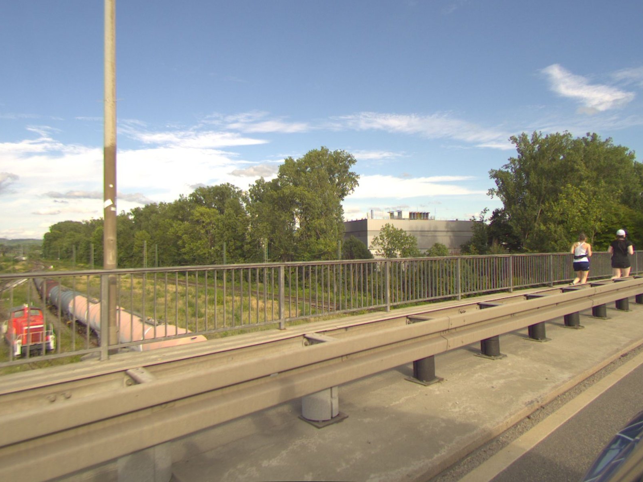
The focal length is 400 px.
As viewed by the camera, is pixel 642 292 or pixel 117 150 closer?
pixel 117 150

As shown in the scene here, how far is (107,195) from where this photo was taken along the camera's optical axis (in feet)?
15.5

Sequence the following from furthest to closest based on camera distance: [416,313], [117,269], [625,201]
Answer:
[625,201] → [416,313] → [117,269]

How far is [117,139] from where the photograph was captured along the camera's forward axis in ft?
15.7

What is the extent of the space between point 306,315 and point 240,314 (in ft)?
28.2

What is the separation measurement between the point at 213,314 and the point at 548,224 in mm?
53185

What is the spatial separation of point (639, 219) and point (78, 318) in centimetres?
8337

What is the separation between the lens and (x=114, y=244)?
15.5ft

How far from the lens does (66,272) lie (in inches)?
163

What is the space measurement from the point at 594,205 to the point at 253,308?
5404 cm

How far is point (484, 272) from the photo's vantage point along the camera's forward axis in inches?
393

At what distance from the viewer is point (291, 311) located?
174 ft

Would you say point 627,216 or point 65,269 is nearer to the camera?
point 65,269

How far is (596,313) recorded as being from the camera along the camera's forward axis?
24.7 ft

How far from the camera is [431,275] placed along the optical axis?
8530 mm

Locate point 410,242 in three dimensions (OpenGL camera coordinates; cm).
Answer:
(1570, -28, -7094)

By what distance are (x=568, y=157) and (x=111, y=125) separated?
9360 centimetres

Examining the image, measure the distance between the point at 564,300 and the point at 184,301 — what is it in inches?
2523

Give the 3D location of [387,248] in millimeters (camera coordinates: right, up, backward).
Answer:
(12127, -1352, -73968)

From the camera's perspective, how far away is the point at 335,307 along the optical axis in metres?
66.5

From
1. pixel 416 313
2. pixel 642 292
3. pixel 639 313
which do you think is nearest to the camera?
pixel 639 313

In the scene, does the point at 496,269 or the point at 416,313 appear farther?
the point at 416,313

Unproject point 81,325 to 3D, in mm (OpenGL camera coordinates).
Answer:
(-29421, -9947, -47983)
